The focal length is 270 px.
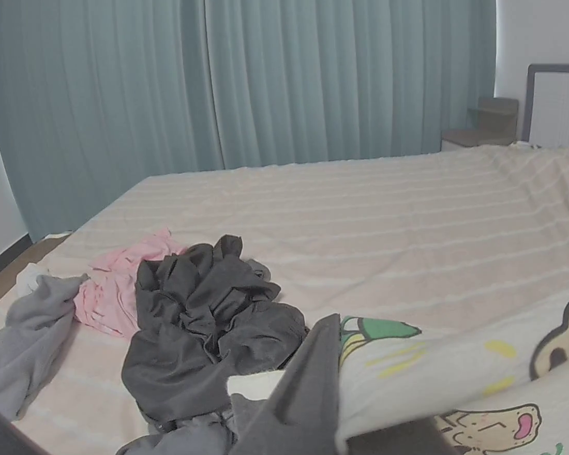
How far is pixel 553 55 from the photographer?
2.169 ft

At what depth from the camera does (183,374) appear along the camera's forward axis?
0.280 m

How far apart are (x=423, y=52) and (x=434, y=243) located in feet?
4.056

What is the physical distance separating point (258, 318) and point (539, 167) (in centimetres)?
93.1

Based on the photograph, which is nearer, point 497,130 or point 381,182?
point 381,182

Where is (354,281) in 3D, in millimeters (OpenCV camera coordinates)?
(120, 97, 464)

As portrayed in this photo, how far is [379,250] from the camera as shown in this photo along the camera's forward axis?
0.528 meters

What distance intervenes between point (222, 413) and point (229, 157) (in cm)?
129.4

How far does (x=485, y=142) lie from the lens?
3.630 ft

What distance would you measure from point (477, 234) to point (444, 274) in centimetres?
17.0

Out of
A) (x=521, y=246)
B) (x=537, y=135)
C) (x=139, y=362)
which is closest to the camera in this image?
(x=139, y=362)

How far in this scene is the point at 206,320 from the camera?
34.3cm

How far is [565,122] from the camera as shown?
708 millimetres

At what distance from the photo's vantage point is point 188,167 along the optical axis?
1.439m

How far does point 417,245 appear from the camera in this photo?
518 millimetres

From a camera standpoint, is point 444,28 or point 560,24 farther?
point 444,28

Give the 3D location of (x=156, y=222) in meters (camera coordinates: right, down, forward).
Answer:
(-0.384, -0.008, 0.792)

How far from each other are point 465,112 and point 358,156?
0.769 metres

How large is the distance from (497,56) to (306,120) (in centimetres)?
124.6

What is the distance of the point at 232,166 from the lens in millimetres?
1429

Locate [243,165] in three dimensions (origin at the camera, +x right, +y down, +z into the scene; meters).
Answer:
(-0.227, -0.334, 1.450)

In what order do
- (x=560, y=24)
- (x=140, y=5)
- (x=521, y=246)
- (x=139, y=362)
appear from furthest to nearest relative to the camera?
(x=140, y=5)
(x=560, y=24)
(x=521, y=246)
(x=139, y=362)

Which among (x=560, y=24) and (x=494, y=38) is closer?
(x=560, y=24)
